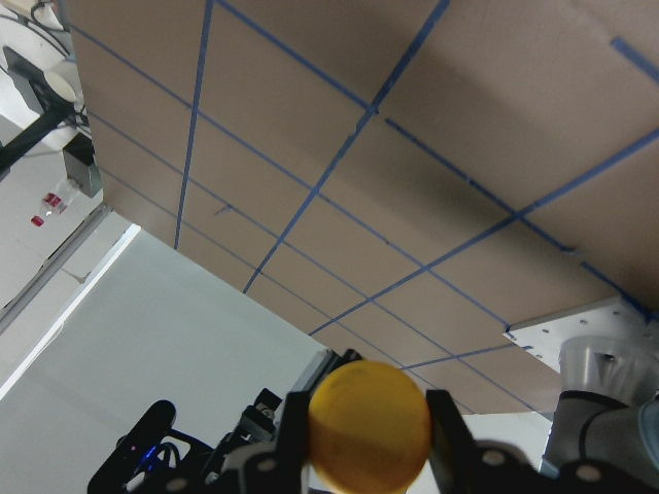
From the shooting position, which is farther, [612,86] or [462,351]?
[462,351]

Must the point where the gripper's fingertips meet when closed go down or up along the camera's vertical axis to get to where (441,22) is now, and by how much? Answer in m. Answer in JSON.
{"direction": "up", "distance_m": 0.281}

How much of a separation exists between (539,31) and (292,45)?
0.937 ft

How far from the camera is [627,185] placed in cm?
52.6

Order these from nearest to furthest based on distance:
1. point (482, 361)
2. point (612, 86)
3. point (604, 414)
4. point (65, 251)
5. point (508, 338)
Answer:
point (612, 86)
point (604, 414)
point (508, 338)
point (482, 361)
point (65, 251)

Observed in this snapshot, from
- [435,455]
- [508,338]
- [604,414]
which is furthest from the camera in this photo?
[508,338]

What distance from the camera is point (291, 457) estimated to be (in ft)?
0.385

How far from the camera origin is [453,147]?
600 mm

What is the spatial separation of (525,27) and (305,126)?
34.0 cm

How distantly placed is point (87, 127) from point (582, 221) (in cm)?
111.5

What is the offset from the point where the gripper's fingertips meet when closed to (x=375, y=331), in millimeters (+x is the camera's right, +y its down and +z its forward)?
(99, 158, 1057)

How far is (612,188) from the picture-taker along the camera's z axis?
1.764 ft

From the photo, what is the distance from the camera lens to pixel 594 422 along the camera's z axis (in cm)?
65.7

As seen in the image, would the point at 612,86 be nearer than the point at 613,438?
Yes

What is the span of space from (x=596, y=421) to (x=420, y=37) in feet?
1.827

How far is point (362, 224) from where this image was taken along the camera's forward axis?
84.1cm

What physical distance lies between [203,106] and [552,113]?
527mm

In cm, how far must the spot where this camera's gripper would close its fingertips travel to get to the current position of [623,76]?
43.1

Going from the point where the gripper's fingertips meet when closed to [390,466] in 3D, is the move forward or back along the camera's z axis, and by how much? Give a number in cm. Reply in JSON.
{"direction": "back", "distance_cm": 2.5}

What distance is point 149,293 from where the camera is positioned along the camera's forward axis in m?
2.459

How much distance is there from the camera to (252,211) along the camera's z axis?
998 millimetres

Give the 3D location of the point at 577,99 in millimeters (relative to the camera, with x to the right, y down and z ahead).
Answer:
(243, -147, 474)

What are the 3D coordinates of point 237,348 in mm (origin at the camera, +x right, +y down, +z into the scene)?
(-484, 521, 2460)

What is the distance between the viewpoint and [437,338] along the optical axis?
1.071 metres

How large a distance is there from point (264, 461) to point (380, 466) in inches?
1.54

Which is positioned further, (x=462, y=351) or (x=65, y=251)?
(x=65, y=251)

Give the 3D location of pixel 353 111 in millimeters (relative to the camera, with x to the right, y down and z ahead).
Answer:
(29, -179, 631)
